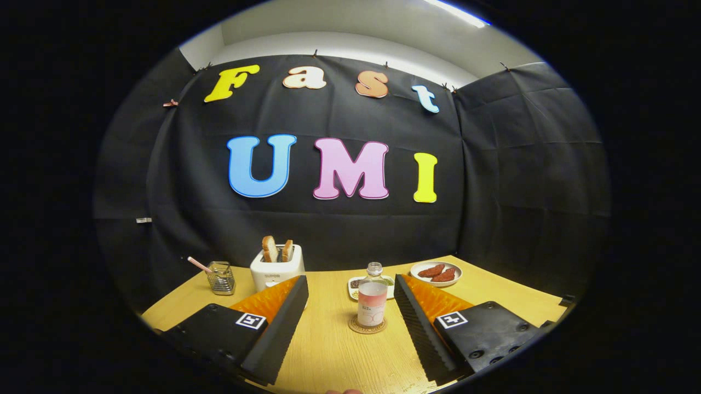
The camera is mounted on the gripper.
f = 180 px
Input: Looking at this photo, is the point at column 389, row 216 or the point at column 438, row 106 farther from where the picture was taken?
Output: That would be the point at column 438, row 106.
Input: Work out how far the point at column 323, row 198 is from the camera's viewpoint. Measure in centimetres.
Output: It's about 72.0 centimetres away.
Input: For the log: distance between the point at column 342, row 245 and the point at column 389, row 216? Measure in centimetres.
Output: 26.8 centimetres
